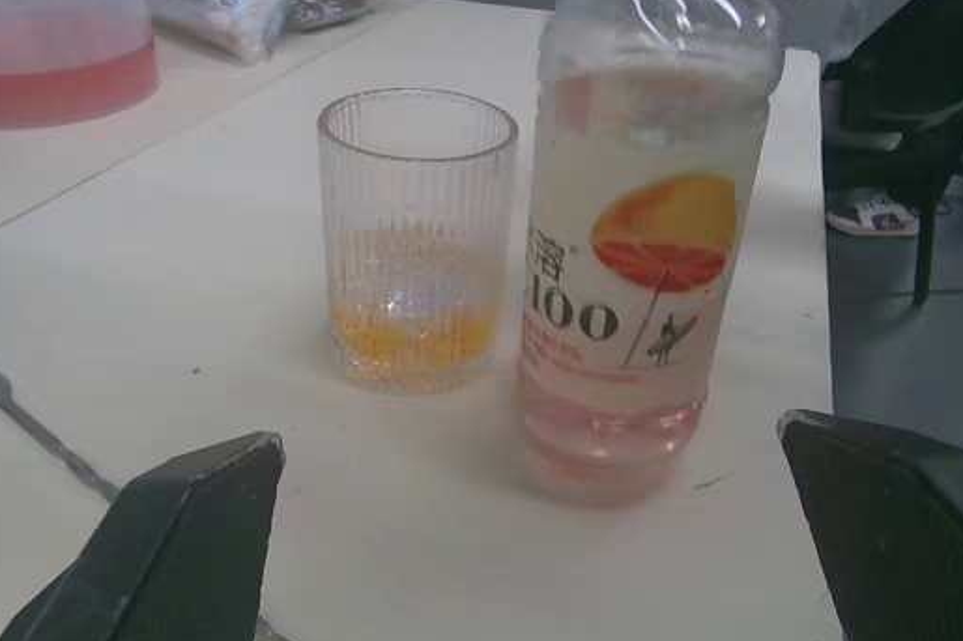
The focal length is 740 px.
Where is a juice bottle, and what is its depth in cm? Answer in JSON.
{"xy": [659, 51], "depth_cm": 17.1}
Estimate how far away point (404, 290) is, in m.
0.26
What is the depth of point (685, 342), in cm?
20.2
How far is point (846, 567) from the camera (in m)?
0.09
